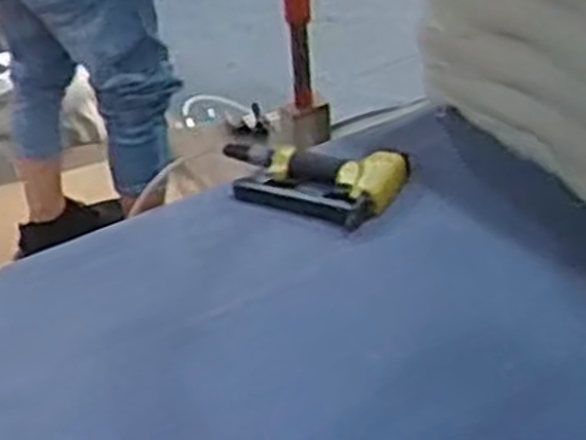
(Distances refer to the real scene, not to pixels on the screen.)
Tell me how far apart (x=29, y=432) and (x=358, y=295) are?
39.2 cm

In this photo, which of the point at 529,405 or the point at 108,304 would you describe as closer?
the point at 529,405

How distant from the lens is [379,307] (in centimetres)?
113.4

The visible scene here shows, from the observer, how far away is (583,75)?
3.693 ft

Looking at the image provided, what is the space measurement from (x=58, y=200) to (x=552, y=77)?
3.624 ft

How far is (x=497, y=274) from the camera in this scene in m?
1.107

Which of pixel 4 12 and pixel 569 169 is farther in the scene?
pixel 4 12

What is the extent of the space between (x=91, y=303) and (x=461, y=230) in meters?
0.447

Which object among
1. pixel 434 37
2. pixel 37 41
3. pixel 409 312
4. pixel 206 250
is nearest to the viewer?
pixel 409 312

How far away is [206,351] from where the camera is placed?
3.783 ft

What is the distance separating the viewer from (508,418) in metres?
0.979

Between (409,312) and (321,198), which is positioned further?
(321,198)

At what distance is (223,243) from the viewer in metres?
1.249

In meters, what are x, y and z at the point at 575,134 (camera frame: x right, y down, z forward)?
(0.339, -0.103, 1.196)

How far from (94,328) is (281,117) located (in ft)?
3.515

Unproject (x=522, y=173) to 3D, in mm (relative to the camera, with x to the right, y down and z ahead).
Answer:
(301, -60, 1310)

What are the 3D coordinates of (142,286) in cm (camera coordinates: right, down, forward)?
(-17.9, 7.8, 120.8)

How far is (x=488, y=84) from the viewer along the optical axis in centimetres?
131.3

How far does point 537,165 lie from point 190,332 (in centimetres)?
50.0

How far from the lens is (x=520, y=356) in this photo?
3.356 feet

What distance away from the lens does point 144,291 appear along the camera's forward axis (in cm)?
120.4

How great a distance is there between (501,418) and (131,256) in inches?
19.59

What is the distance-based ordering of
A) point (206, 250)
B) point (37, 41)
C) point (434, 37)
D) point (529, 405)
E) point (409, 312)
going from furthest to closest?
point (37, 41)
point (434, 37)
point (206, 250)
point (409, 312)
point (529, 405)
